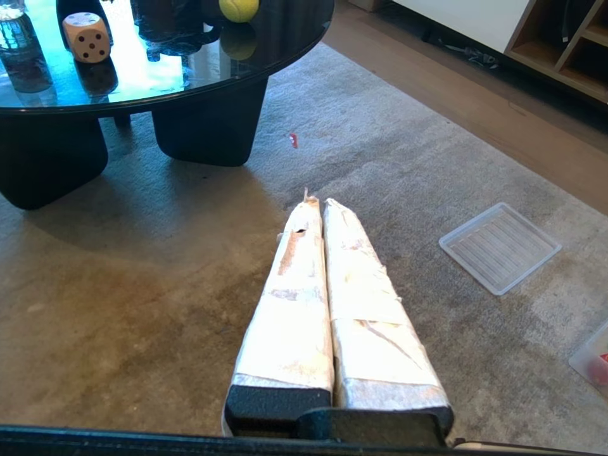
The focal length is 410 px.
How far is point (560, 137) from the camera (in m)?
1.36
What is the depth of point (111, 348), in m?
0.76
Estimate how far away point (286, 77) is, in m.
1.45
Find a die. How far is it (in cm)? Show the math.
Position in the image: (82, 24)
Edges: (68, 42), (106, 32)
Apparent size = sqrt((106 - 68)^2 + (42 - 32)^2) = 39 px
True size ≈ 5.1 cm
Depth = focal length * true size / apparent size = 410 * 5.1 / 39 = 53.6 cm
